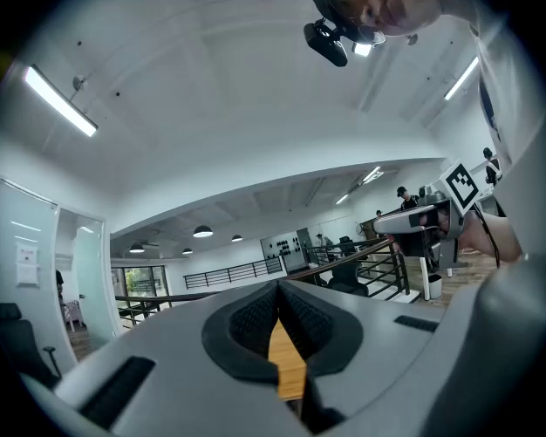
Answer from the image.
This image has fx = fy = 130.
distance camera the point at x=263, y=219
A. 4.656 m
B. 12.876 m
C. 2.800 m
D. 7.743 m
D
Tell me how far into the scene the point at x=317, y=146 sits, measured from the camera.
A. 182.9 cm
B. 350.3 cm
A
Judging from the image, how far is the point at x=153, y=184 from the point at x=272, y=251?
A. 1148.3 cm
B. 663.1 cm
B
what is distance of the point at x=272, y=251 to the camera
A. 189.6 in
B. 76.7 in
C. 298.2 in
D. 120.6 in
C
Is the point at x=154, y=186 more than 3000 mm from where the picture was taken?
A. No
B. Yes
A
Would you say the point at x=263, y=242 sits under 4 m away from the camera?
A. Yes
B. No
B
